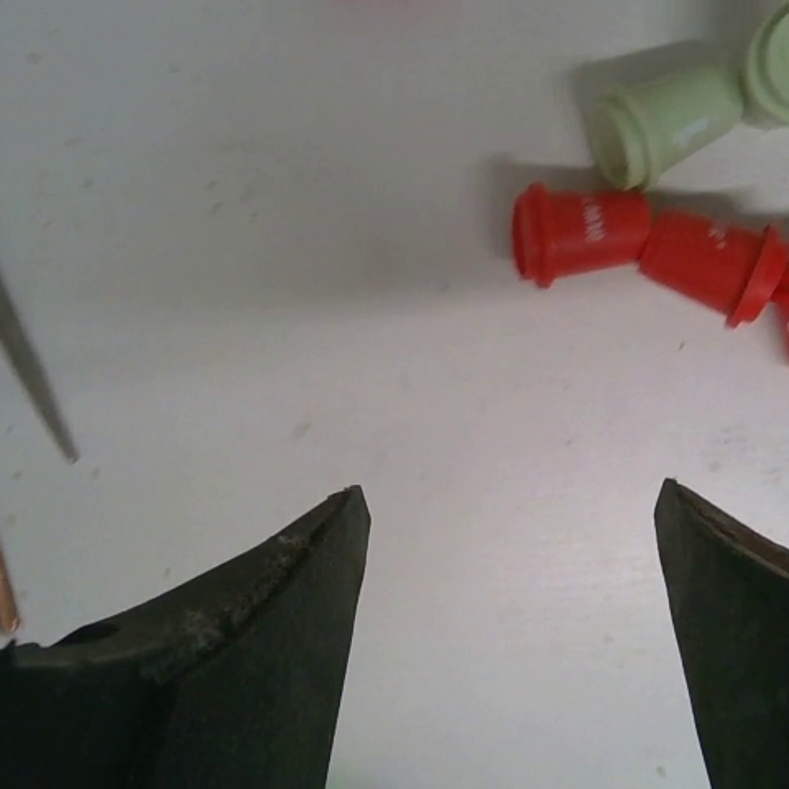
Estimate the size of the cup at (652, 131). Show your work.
True size: about 5.0 cm
Endpoints: (592, 148), (743, 106)
Apparent size = sqrt((743 - 592)^2 + (148 - 106)^2) = 157 px
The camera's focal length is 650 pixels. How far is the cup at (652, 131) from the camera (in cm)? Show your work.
Distance from the camera = focal length * true size / apparent size = 650 * 5.0 / 157 = 20.7 cm
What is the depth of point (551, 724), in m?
0.285
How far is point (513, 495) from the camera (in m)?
0.265
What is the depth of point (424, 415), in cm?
26.2
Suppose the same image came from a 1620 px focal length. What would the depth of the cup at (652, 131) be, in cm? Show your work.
Distance from the camera = focal length * true size / apparent size = 1620 * 5.0 / 157 = 51.6 cm
